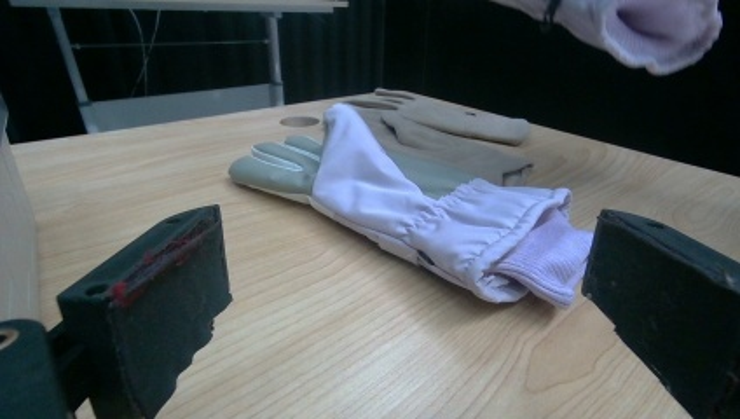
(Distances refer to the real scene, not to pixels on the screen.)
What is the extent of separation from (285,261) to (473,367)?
0.118m

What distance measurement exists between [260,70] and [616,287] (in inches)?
77.08

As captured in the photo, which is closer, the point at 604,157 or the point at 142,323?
the point at 142,323

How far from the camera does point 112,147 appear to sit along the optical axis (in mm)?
381

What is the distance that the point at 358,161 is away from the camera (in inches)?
9.89

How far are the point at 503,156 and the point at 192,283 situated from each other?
34.5 centimetres

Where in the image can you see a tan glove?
(454, 131)

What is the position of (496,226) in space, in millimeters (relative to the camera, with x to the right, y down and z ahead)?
(68, 9, 203)

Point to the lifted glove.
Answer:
(655, 28)

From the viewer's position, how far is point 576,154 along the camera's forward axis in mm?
401

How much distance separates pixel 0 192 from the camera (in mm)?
160

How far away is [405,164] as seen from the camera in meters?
0.325

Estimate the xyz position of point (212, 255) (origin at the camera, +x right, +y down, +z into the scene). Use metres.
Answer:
(-0.035, 0.010, 0.083)

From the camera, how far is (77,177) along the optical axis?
0.315 metres

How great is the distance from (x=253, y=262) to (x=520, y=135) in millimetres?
338

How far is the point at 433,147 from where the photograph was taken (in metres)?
0.377

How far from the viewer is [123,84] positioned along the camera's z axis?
150.0 cm

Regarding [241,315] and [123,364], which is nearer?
[123,364]

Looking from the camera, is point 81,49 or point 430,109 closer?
point 430,109
